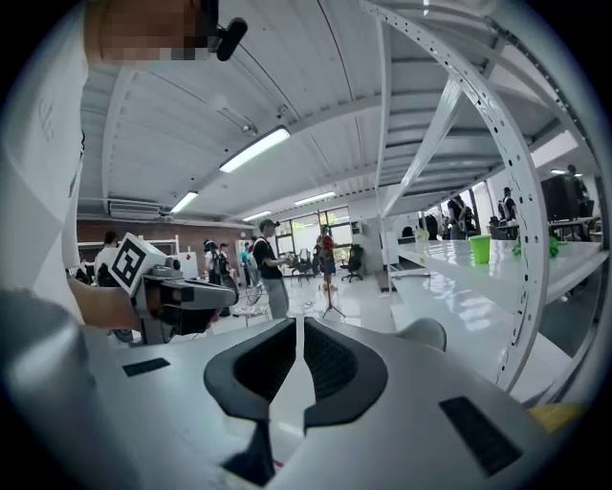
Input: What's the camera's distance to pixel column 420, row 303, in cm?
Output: Roughly 85.1 centimeters.
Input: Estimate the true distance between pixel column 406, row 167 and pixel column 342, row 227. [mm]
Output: Roughly 3348 millimeters.
